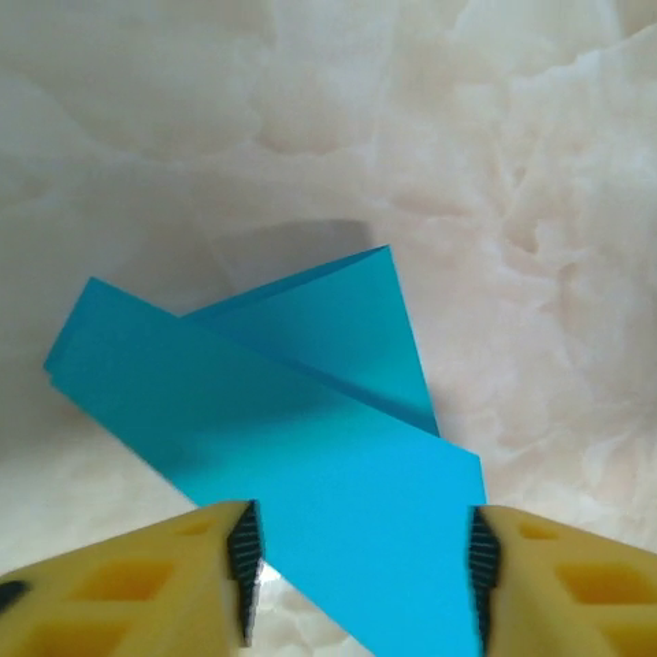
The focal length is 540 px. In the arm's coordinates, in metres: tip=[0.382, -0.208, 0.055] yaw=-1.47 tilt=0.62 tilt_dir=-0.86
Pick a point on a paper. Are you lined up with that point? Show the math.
Paper: at (282, 397)
Where the gripper would land if it went straight down: (309, 484)
Offset right in the image ≈ -0.006 m
Offset up in the image ≈ 0.020 m
Image right, in the arm's axes = (cos(yaw), sin(yaw)) = (cos(-1.47), sin(-1.47)) = (0.101, -0.995)
Image up, in the arm's axes = (-sin(yaw), cos(yaw)) = (0.995, 0.101)
Move = offset right × image right + offset up × image up = -0.006 × (0.101, -0.995) + 0.020 × (0.995, 0.101) = (0.019, 0.008) m
New position = tip + move = (0.382, -0.208) + (0.019, 0.008) = (0.401, -0.200) m
Distance to move = √(0.019² + 0.008²) = 0.021 m
Lined up (within 0.02 m)? 0.021 ≥ 0.02, so no
